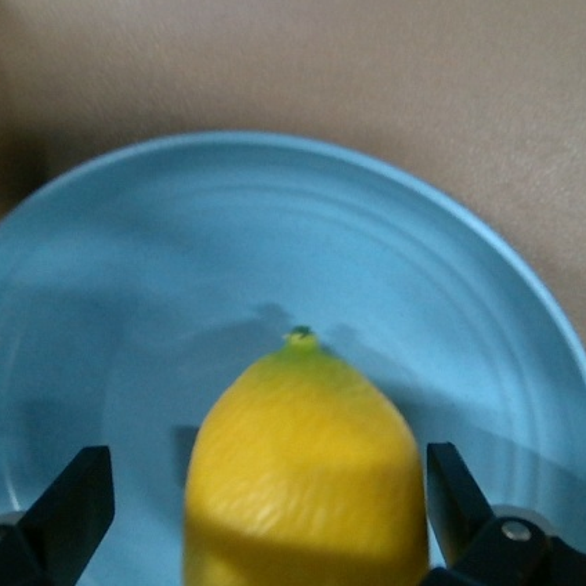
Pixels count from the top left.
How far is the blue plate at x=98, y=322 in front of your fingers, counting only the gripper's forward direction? 1.3cm or so.
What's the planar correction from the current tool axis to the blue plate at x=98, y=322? You'd move 5.6cm left and 3.7cm up.
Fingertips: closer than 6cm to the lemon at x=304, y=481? Yes
